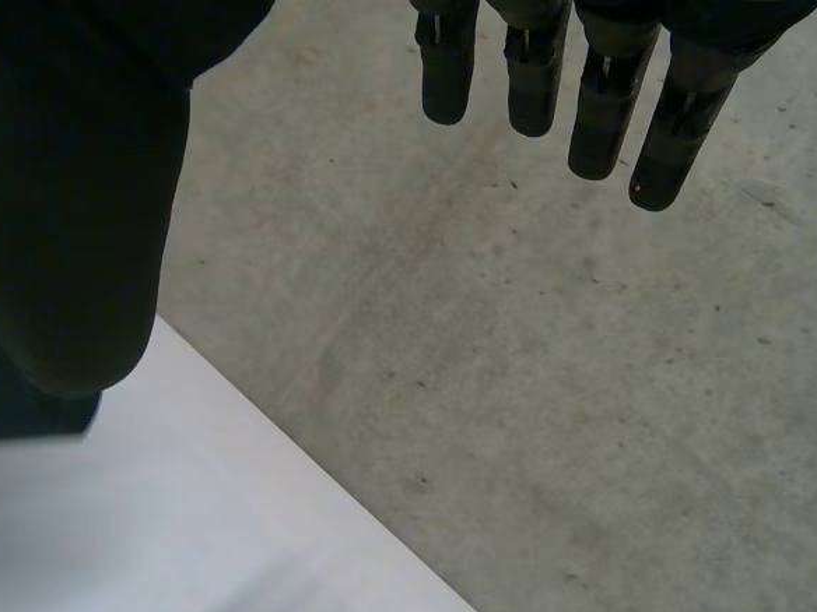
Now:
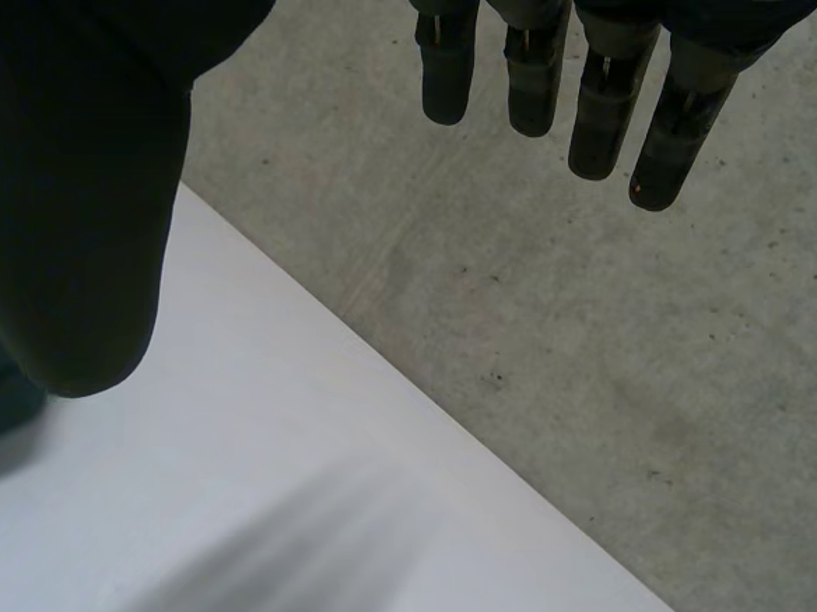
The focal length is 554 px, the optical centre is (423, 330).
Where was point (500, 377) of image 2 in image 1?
[424, 480]
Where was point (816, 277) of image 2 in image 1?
[708, 392]
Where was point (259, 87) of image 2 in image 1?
[200, 192]
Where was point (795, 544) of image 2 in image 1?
out of view
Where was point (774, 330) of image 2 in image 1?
[674, 440]
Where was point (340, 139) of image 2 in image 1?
[276, 245]
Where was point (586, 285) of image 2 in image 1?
[505, 393]
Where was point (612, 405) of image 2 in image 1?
[530, 510]
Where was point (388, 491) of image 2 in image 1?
[303, 607]
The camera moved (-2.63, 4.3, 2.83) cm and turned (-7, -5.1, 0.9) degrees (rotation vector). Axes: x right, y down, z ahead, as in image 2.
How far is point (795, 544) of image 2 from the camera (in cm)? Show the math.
Match in image 1: out of view, so can't triangulate
Depth ≈ 56.7 cm
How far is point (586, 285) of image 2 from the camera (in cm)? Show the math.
Match in image 1: (505, 393)
Lens distortion: small
Corrected for the turn = (505, 393) rotated by (7, 5.1, -0.9) degrees = (556, 324)
Parallax in y = 324 - 285 = 39 px
Pixels from centre = 324 - 330 = -6 px
Depth = (focal length × move down - pixels from centre × move ahead) / parallax = (554 × 4.3 - (-6) × 2.83) / 39 = (2382.2 - (-16.98)) / 39 = 2399.18 / 39 = 61.5 cm
